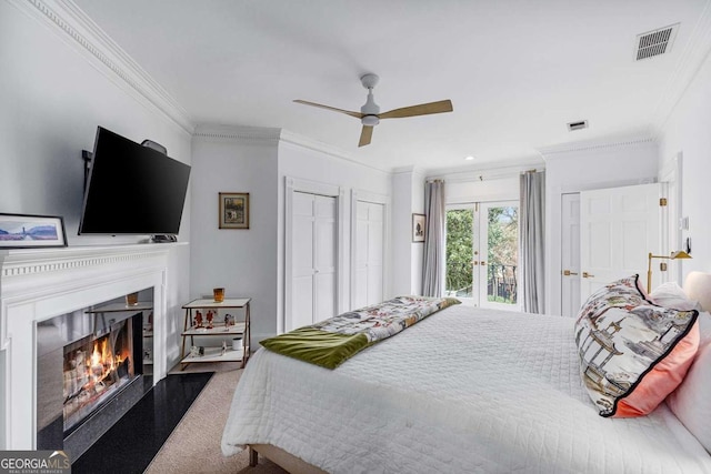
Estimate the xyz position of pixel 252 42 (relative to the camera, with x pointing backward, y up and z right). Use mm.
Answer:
(-2045, 1149, -607)

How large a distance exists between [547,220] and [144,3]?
4530 millimetres

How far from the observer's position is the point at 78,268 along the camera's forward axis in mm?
1932

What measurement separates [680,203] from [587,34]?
178cm

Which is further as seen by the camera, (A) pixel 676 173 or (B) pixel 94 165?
(A) pixel 676 173

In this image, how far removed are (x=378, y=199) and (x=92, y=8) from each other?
3.95 metres

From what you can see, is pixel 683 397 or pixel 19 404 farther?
pixel 19 404

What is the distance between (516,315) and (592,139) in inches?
104

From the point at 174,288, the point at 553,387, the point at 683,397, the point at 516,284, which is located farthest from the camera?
the point at 516,284

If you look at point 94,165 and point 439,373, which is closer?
point 439,373

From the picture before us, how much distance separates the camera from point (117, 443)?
6.86 feet

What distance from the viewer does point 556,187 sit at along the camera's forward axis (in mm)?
4336

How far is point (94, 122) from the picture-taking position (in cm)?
218

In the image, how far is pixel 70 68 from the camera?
6.40 feet

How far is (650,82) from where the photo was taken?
2.54 meters

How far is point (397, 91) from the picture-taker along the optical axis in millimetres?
2660

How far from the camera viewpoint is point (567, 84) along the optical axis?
2553 millimetres

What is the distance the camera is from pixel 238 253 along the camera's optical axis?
3.67m

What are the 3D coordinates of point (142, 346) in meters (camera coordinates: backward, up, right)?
(-2.85, -0.90, -1.75)

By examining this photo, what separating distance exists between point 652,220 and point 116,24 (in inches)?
185

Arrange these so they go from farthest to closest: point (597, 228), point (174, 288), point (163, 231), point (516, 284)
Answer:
point (516, 284), point (597, 228), point (174, 288), point (163, 231)

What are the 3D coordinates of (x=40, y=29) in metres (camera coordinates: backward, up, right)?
(-1.74, 1.04, -1.58)

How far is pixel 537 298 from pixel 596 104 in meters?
2.70
